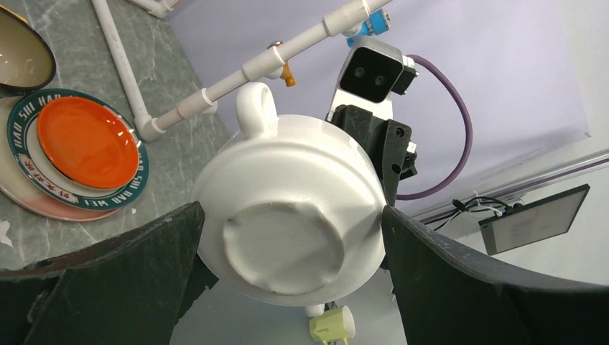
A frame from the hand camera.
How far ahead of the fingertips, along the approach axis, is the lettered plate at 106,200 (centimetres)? About 17.8 centimetres
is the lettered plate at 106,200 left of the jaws Yes
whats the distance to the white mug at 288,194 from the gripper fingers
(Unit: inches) About 0.5 inches
